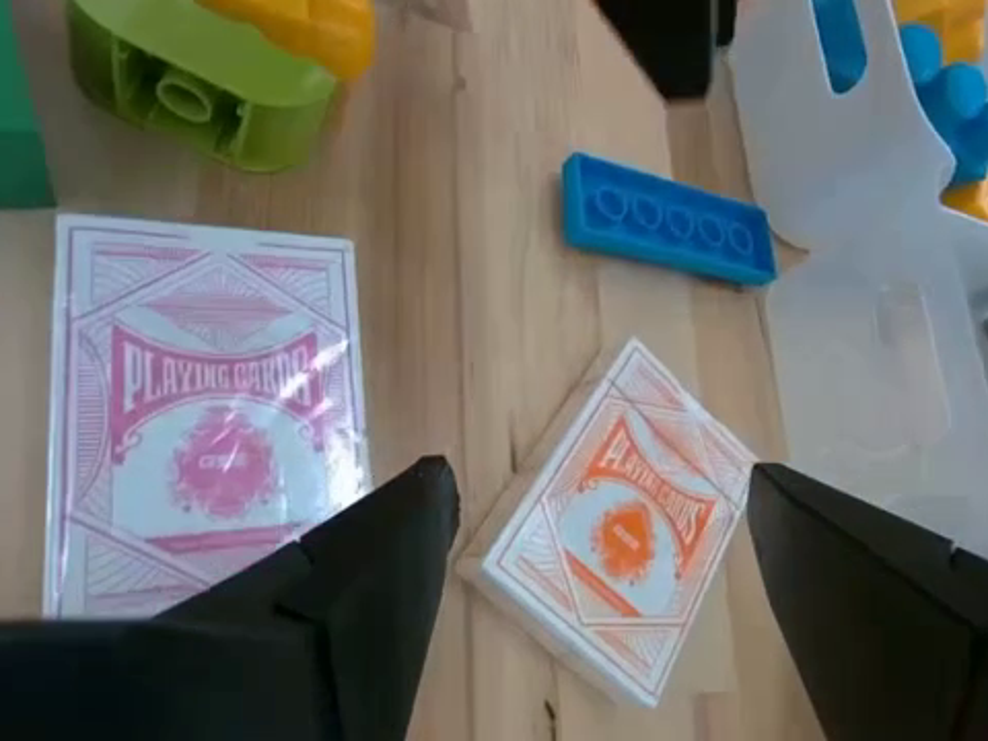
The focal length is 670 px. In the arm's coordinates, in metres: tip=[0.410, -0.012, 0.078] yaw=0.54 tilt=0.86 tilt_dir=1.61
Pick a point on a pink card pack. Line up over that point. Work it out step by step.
Pink card pack: pixel (206, 412)
Going straight down, the gripper lands at: (417, 546)
Gap right in the picture ≈ -0.058 m
Gap up in the picture ≈ 0.023 m
Picture right, in the arm's axes = (cos(yaw), sin(yaw)) = (cos(0.54), sin(0.54)) = (0.858, 0.514)
Picture up, in the arm's axes = (-sin(yaw), cos(yaw)) = (-0.514, 0.858)
Move = gap right × picture right + gap up × picture up = -0.058 × (0.858, 0.514) + 0.023 × (-0.514, 0.858) = (-0.062, -0.010) m
New position = tip + move = (0.410, -0.012) + (-0.062, -0.010) = (0.348, -0.022) m
Distance to move = √((-0.062)² + (-0.010)²) = 0.063 m
Lined up before moving (within 0.02 m)? 0.063 ≥ 0.02, so no
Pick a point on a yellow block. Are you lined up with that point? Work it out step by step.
Yellow block: pixel (322, 29)
Going straight down, the gripper lands at: (417, 546)
Gap right in the picture ≈ -0.048 m
Gap up in the picture ≈ 0.132 m
Picture right, in the arm's axes = (cos(yaw), sin(yaw)) = (cos(0.54), sin(0.54)) = (0.858, 0.514)
Picture up, in the arm's axes = (-sin(yaw), cos(yaw)) = (-0.514, 0.858)
Move = gap right × picture right + gap up × picture up = -0.048 × (0.858, 0.514) + 0.132 × (-0.514, 0.858) = (-0.109, 0.089) m
New position = tip + move = (0.410, -0.012) + (-0.109, 0.089) = (0.301, 0.077) m
Distance to move = √((-0.109)² + 0.089²) = 0.141 m
Lined up (within 0.02 m)? 0.141 ≥ 0.02, so no
